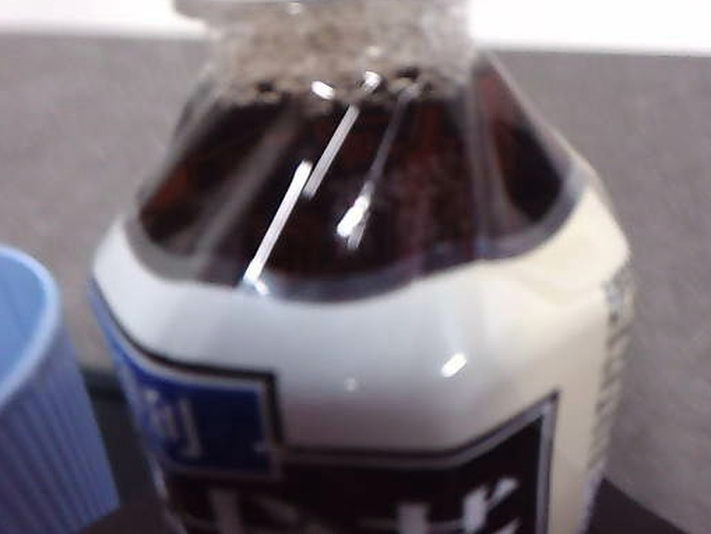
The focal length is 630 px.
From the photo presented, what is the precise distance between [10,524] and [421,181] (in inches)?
5.66

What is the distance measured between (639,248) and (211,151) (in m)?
0.327

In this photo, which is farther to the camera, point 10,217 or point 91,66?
point 91,66

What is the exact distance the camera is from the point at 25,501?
0.151 meters

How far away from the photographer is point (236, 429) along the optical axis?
55mm

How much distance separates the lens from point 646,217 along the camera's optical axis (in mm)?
363

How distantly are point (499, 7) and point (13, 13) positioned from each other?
47.9cm

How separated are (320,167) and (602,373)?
0.040 meters

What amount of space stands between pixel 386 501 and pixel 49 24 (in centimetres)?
72.1

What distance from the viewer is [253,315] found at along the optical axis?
0.174 feet

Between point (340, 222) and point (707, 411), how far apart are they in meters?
0.256

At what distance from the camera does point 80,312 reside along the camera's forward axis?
323 millimetres

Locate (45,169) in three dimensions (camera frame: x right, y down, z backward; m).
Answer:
(-0.211, -0.066, -0.440)

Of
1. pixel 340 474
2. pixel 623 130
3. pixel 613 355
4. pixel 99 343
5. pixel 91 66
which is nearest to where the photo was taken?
pixel 340 474

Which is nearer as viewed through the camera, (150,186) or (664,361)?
(150,186)

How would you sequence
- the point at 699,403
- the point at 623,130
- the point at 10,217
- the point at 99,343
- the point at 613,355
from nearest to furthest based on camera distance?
the point at 613,355
the point at 699,403
the point at 99,343
the point at 10,217
the point at 623,130

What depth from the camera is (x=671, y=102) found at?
0.479 m

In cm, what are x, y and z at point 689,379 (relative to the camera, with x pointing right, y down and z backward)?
(14.5, 4.9, -26.9)

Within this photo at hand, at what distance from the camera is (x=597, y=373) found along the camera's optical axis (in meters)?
0.063

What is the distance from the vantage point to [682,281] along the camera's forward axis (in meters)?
0.319

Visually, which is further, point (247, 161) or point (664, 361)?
point (664, 361)

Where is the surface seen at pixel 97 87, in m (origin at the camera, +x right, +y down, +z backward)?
(-0.221, -0.154, -0.553)

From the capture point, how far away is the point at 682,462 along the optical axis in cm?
23.9
